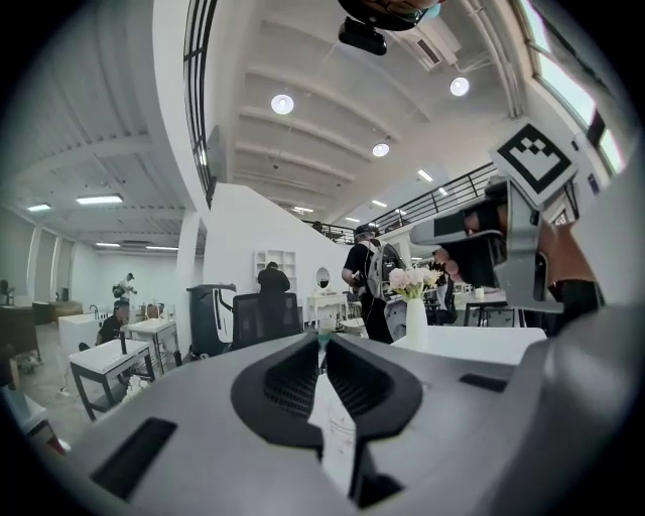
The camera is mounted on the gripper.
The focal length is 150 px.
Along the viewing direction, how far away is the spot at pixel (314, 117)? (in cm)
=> The camera is 425.3 cm from the spot at pixel (314, 117).
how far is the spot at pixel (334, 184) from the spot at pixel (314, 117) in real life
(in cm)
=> Estimated: 391.6 cm.
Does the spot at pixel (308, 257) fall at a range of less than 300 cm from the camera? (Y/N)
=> N.
